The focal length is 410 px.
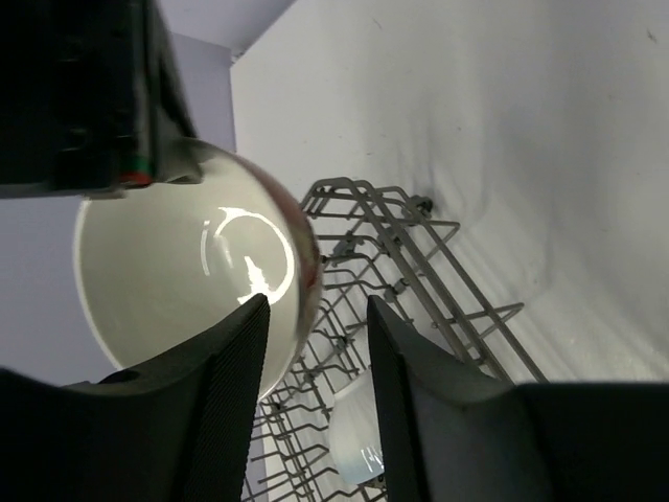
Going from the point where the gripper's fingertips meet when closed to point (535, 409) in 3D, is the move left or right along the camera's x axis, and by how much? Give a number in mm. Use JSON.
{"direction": "right", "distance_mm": 22}

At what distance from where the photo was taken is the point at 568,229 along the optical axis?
1.070ft

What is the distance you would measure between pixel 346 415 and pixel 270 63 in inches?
21.68

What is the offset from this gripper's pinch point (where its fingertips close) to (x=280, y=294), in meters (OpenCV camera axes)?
(-0.019, 0.002, 0.049)

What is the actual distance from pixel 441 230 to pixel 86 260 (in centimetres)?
32.3

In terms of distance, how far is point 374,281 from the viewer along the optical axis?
47.4cm

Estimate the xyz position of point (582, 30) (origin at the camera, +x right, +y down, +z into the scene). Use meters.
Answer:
(0.194, -0.173, 0.313)

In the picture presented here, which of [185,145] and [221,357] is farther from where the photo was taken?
[185,145]

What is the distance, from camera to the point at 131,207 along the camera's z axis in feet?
0.607

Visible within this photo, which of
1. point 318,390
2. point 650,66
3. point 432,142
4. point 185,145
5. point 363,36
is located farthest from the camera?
point 318,390

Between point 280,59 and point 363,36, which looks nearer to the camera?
point 363,36

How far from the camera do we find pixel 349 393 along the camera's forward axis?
1.116 ft

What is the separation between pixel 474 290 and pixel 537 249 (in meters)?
0.068

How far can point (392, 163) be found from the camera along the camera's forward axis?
0.462 meters

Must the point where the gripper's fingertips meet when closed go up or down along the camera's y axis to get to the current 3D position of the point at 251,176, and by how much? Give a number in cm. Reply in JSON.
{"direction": "up", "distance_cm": 4.6}

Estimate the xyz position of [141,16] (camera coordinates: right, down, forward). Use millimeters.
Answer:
(-47, -59, 100)

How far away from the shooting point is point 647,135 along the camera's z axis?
285 mm

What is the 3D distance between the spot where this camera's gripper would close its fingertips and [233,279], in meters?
0.080

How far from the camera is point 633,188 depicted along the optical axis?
11.49 inches

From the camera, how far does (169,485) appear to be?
2.66 inches

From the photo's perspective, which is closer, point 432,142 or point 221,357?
point 221,357

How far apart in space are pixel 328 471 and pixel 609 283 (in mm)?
421

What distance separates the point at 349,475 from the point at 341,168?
13.87 inches

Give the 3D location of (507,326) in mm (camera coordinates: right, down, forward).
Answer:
(156, 65, 365)

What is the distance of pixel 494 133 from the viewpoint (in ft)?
1.213

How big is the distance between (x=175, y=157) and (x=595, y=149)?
0.313 meters

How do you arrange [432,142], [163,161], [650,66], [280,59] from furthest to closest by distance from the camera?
1. [280,59]
2. [432,142]
3. [650,66]
4. [163,161]
